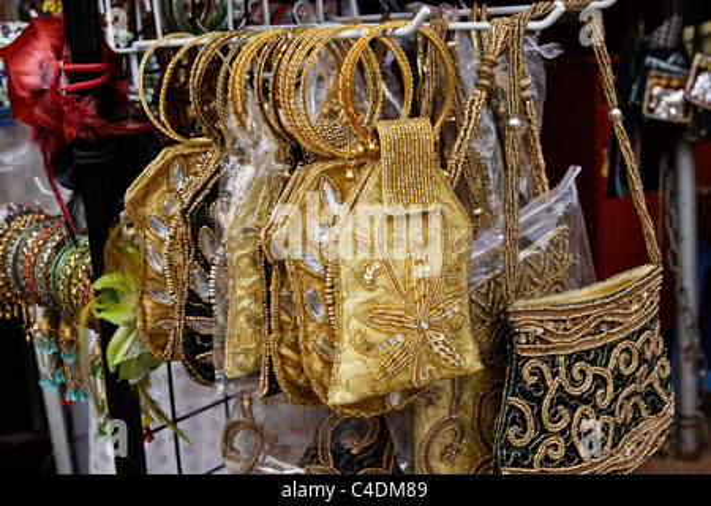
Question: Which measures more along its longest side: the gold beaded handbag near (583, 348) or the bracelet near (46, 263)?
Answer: The gold beaded handbag.

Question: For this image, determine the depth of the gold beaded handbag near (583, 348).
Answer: About 91.5 centimeters.

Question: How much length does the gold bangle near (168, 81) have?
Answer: About 8.1 centimeters.

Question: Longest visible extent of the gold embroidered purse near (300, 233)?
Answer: About 27.2 centimeters.

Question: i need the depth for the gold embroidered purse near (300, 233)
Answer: About 86.5 centimeters.

